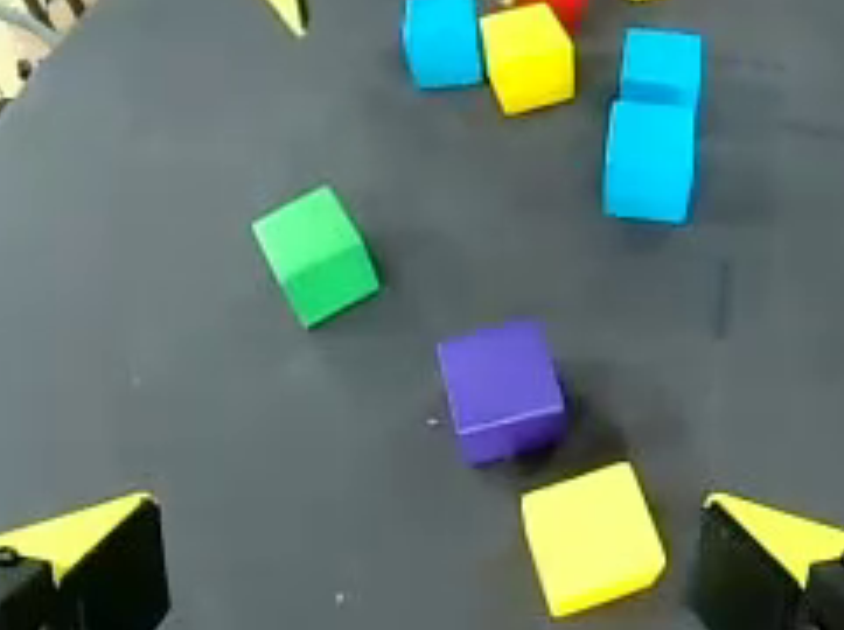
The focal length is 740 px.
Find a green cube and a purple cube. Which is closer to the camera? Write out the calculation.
Green cube: pixel (320, 257), depth ~ 23.4 cm
Purple cube: pixel (499, 390), depth ~ 19.9 cm
Comparison: 19.9 < 23.4
Closer to the camera: purple cube
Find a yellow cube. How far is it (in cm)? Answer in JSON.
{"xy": [593, 537], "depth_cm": 17.1}
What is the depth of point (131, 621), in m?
0.096
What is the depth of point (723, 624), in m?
0.091
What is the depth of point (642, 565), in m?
0.165
